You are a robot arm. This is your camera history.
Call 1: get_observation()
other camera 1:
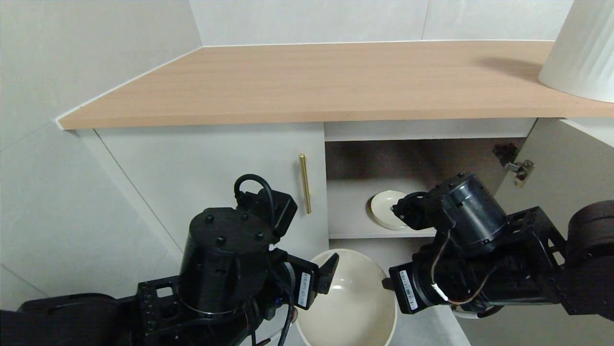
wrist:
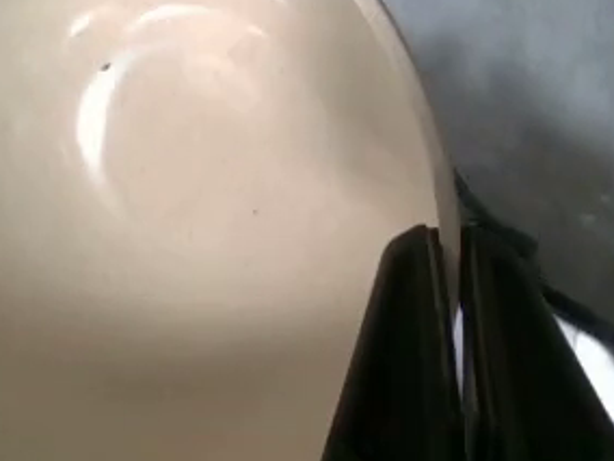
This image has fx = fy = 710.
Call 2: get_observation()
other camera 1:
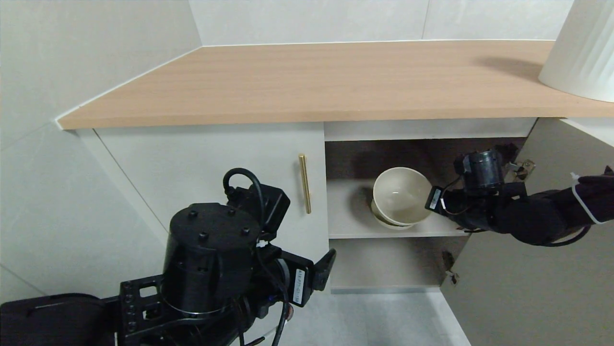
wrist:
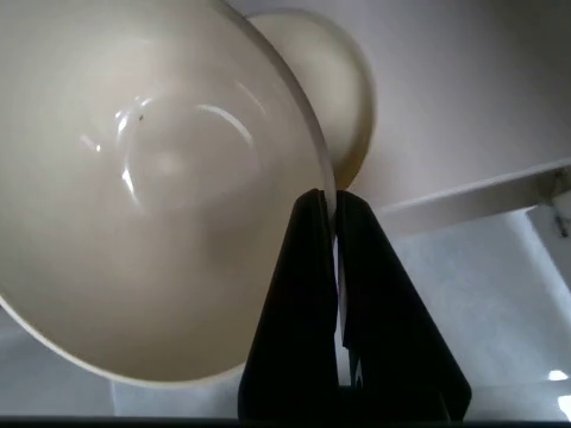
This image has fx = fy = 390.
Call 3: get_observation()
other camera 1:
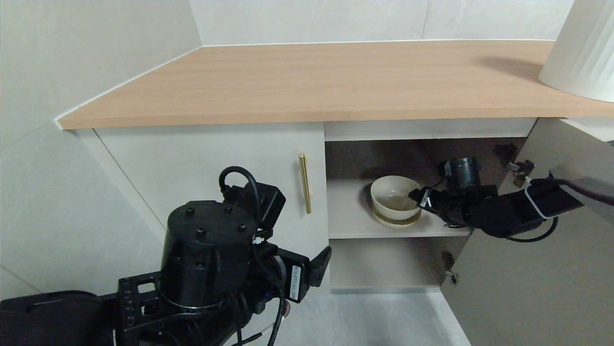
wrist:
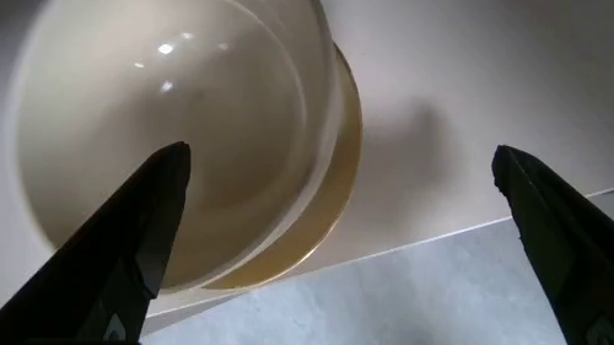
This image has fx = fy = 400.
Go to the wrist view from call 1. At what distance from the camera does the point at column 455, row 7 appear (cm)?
68.8
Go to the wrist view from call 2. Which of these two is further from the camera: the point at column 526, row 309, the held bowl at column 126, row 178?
point at column 526, row 309
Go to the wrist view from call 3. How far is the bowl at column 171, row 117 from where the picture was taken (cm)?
18.4
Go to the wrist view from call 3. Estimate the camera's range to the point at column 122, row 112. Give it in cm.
18.1
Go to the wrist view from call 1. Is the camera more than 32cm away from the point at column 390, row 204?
No.
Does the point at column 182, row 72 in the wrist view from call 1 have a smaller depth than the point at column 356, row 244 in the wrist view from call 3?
Yes.
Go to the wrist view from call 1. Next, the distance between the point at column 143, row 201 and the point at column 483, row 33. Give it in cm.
56.4
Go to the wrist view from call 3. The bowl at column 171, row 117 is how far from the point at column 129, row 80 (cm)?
2.3
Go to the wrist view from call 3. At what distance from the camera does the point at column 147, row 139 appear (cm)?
18.5
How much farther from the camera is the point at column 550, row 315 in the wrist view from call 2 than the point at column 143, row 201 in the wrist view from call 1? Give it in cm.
34.2
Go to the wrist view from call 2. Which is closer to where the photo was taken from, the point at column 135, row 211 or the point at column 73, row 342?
point at column 73, row 342
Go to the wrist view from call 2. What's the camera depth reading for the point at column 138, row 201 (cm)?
18.6
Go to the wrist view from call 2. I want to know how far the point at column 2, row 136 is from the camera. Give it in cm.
15.3
